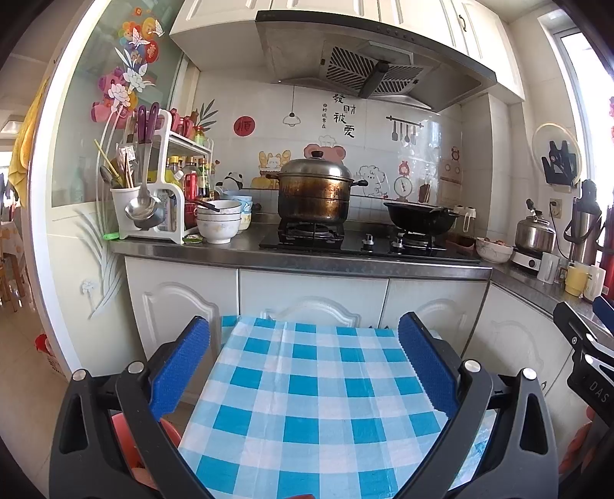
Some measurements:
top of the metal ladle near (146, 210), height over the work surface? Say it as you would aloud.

Fifty-three centimetres

